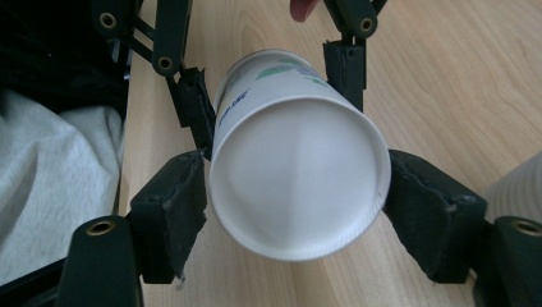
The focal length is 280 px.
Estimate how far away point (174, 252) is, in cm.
7.1
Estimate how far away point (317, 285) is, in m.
0.168
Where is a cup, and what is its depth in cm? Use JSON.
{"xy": [299, 173], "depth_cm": 7.5}
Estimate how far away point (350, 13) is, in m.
0.106
